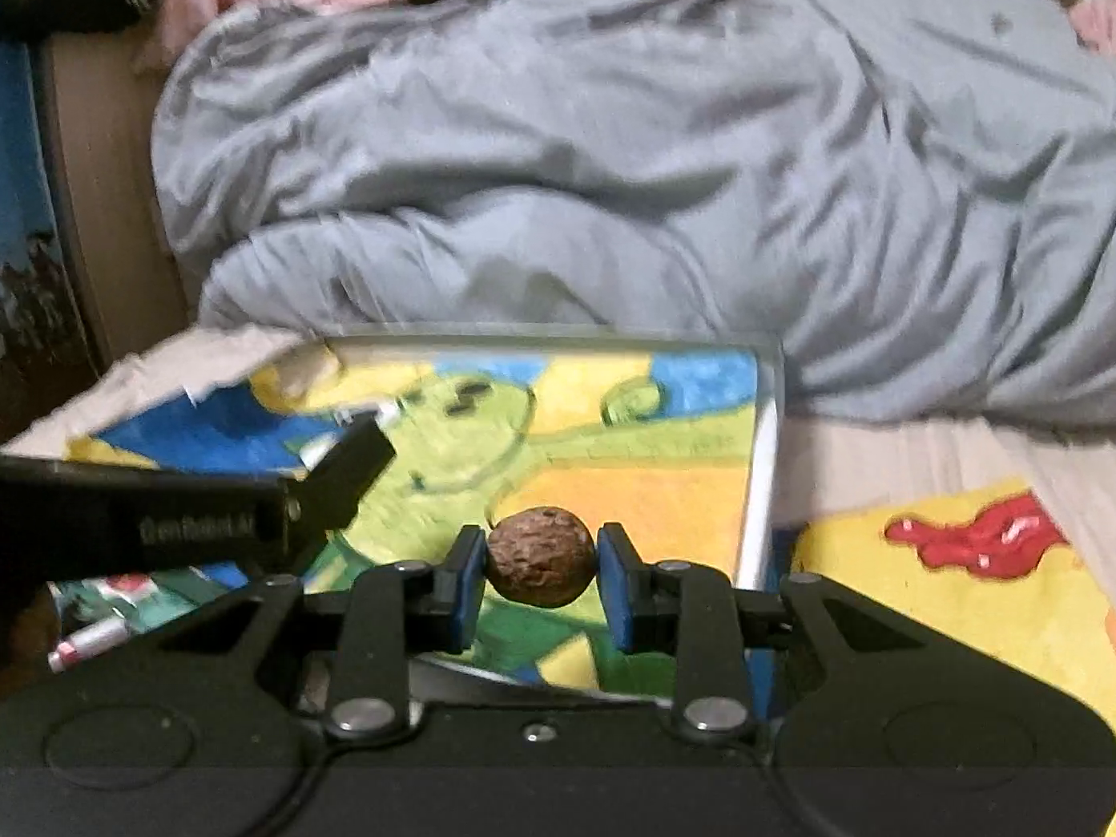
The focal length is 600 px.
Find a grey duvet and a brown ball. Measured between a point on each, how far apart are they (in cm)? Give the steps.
Grey duvet: pixel (897, 176), depth: about 29.5 cm
Brown ball: pixel (541, 560), depth: about 12.9 cm
Gap across the image: about 27.2 cm
Depth gap = 29.5 - 12.9 = 16.6 cm
Total distance = sqrt(gap across the image^2 + depth gap^2) = sqrt(27.2^2 + 16.6^2) = 31.9 cm
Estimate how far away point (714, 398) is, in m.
0.328
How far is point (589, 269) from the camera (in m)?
0.372
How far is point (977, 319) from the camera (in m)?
0.257
